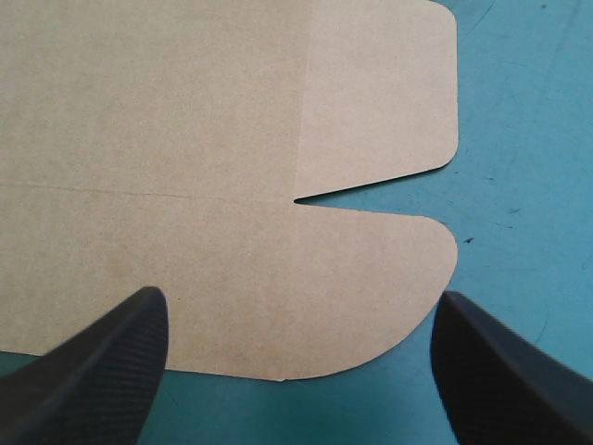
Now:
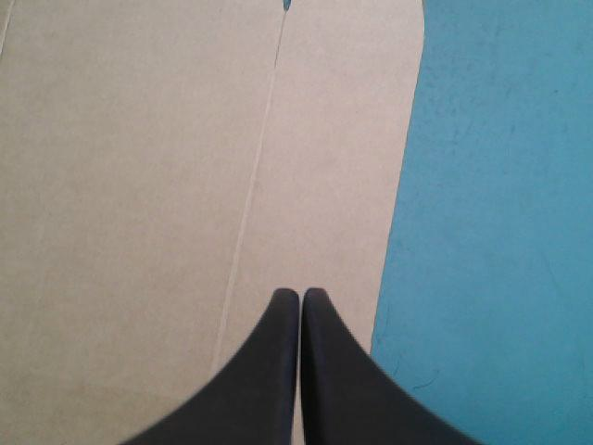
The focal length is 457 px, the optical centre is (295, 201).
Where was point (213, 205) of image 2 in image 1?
[405, 91]
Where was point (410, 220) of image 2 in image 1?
out of view
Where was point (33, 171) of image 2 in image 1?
[240, 38]
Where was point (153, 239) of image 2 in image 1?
[340, 112]
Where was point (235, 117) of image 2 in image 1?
[439, 18]
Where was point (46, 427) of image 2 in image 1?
[199, 268]
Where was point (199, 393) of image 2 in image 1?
on the gripper
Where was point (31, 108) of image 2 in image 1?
out of view
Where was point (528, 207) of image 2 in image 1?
out of view
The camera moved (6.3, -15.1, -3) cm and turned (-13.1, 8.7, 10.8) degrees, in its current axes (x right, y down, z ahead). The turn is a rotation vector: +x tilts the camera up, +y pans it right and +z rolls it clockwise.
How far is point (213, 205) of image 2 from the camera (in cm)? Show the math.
Same point in image 1: (405, 91)
Lens distortion: small
Corrected for the turn = (405, 91) rotated by (13.1, -8.7, -10.8) degrees = (306, -38)
Disparity in y = -38 - 205 = -243 px
Pixels from centre = -38 - 201 = -239 px
Depth = (focal length · move down - pixels from centre · move ahead) / disparity = (457 · (-15.1) - (-239) · (-3)) / (-243) = (-6900.7 - 717) / (-243) = -7617.7 / (-243) = 31.3 cm
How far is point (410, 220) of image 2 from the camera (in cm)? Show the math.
Same point in image 1: out of view, so can't triangulate
Estimated depth ≈ 31.9 cm
